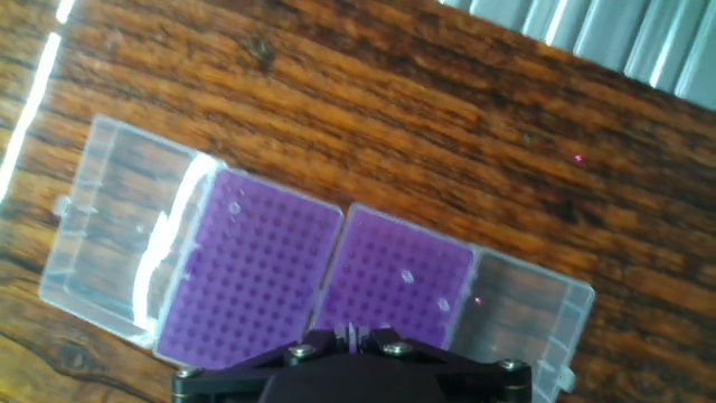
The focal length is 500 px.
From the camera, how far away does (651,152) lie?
35.5 centimetres

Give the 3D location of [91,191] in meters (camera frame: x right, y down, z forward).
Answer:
(-0.183, -0.003, 0.344)

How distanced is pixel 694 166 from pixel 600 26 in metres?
0.118

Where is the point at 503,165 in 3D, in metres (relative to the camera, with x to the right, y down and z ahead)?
(0.100, -0.022, 0.354)

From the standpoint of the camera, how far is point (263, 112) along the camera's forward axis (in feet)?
1.147

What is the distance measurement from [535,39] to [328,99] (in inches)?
5.85

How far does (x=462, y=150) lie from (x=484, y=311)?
0.376 ft

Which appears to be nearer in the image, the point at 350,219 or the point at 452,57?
the point at 350,219

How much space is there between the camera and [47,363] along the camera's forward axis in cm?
35.6

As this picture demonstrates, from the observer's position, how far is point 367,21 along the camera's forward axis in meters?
0.348

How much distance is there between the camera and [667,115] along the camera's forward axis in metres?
0.354

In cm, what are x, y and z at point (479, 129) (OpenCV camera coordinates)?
(8.2, -4.7, 35.2)

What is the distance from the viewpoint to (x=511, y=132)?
0.353 metres

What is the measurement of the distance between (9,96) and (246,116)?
161 millimetres

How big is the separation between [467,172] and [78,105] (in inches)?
10.66

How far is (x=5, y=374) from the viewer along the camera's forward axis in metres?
0.355

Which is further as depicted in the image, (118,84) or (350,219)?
(118,84)

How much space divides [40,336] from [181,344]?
4.85 inches

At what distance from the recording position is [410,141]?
35.2 cm

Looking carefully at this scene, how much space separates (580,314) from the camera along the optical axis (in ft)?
1.128

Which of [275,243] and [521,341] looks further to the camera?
[521,341]
